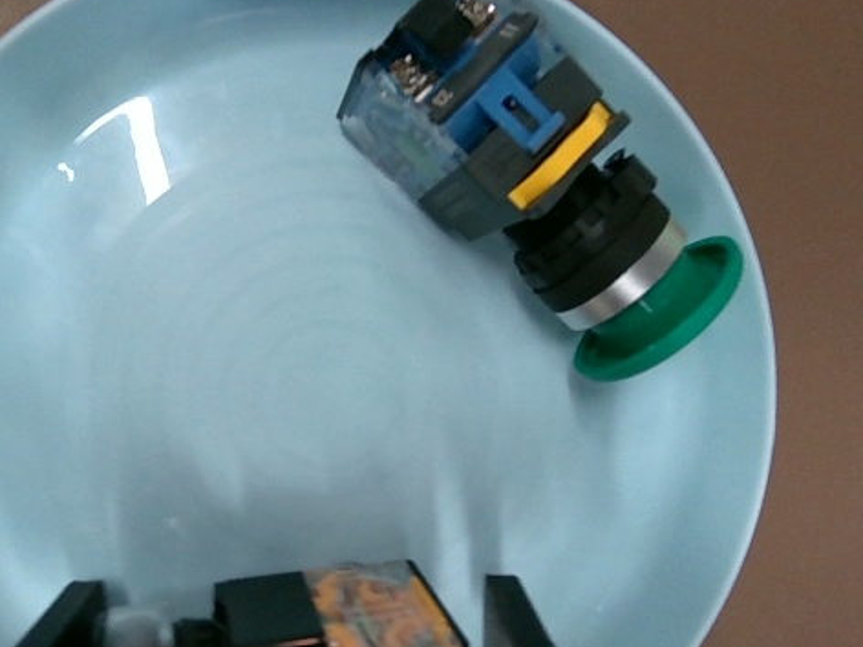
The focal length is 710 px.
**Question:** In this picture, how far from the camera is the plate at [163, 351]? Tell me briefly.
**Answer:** 15.3 cm.

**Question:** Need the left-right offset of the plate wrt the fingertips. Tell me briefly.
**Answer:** For the plate: 2.8 cm to the left.

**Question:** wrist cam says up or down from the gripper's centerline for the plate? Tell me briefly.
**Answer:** Looks like up.

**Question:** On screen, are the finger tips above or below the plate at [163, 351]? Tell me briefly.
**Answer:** In the picture, the finger tips are below the plate at [163, 351].

